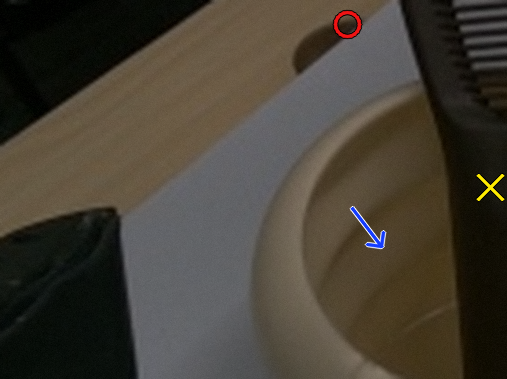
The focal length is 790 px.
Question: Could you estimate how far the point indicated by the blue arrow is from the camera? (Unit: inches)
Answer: 8 in.

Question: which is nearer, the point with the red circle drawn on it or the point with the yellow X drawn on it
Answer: The point with the yellow X drawn on it.

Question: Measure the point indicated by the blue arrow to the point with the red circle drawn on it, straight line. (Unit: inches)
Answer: 8 in.

